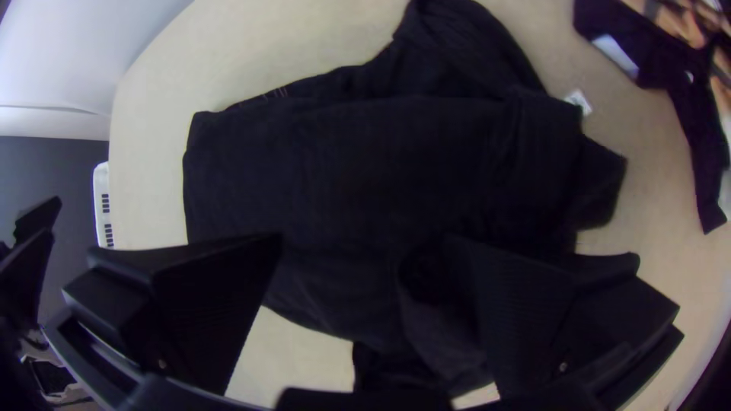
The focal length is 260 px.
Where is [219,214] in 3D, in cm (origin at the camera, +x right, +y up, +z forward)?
(-10.0, -2.7, 15.7)

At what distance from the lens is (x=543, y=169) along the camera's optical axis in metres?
0.09

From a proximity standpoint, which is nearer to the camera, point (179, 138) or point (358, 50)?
point (358, 50)

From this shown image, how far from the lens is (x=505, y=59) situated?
10.9 cm

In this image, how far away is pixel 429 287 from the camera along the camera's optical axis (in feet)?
0.34

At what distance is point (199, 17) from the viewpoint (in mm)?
268

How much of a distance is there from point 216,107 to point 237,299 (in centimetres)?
23.1

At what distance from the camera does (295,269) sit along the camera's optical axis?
0.12m

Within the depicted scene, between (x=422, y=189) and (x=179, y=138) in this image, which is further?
(x=179, y=138)

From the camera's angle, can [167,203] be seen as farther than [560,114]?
Yes

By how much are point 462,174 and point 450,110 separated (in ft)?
0.09

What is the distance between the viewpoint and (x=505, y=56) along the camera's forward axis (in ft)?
0.36

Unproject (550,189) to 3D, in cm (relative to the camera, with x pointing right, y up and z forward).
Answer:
(7.6, -0.6, 8.9)

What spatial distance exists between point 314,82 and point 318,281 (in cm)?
13.0

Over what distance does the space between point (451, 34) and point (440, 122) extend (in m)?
0.05

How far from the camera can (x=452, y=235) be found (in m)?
0.10

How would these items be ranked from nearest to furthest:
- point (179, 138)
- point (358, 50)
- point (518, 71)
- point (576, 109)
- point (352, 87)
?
point (576, 109), point (518, 71), point (352, 87), point (358, 50), point (179, 138)

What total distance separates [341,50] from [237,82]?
0.12 meters

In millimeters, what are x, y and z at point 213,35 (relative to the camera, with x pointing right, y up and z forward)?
(-187, 171, 247)

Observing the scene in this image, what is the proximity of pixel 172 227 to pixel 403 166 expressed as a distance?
0.34 metres

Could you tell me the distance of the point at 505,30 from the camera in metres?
0.11

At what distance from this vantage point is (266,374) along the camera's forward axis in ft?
0.73

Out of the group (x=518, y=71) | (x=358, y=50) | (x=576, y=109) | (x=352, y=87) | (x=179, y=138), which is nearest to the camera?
(x=576, y=109)
